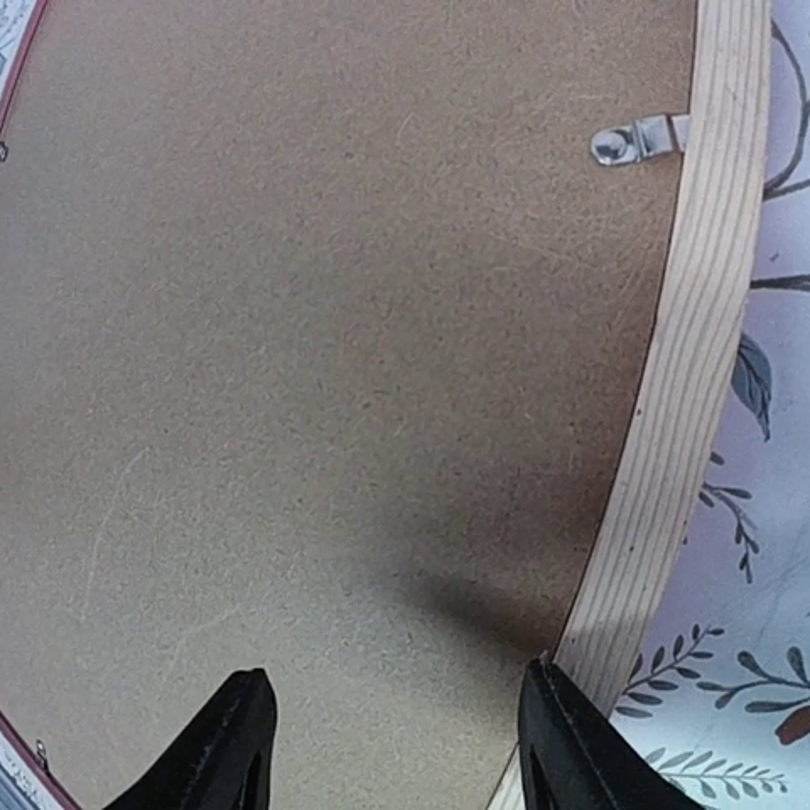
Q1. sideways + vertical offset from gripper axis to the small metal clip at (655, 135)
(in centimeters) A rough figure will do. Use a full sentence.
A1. To center the small metal clip at (655, 135) on the tool axis, the gripper moves 5 cm right and 9 cm up.

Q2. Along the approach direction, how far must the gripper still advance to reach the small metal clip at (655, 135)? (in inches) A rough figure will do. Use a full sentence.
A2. The small metal clip at (655, 135) lies ahead of the gripper tips, along the gripper axis, by 2 in.

